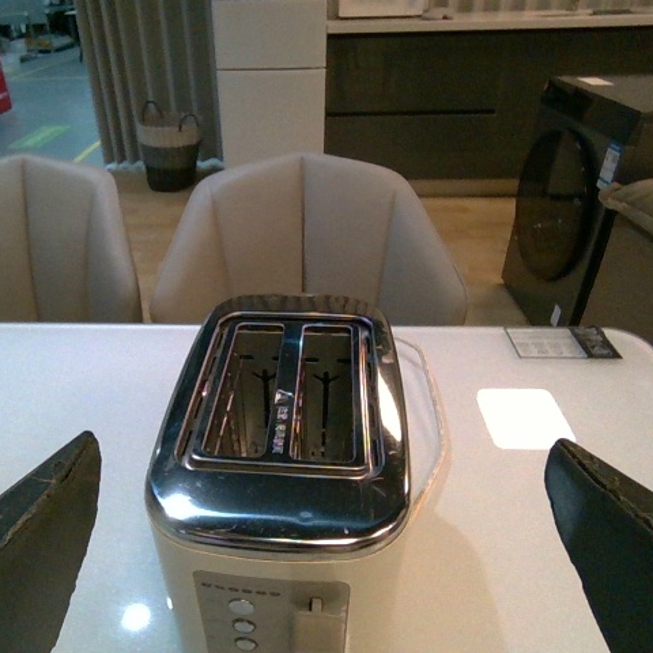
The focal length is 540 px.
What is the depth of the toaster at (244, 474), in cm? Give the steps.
Physical span ~ 14.8 cm
Edges: (147, 474), (410, 474)
Span in the image = 410 - 147 = 263 px
Depth = focal length * physical span / span in the image = 540 * 14.8 / 263 = 30.4 cm
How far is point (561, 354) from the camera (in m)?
0.714
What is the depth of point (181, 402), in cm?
35.9
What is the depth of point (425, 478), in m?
0.538
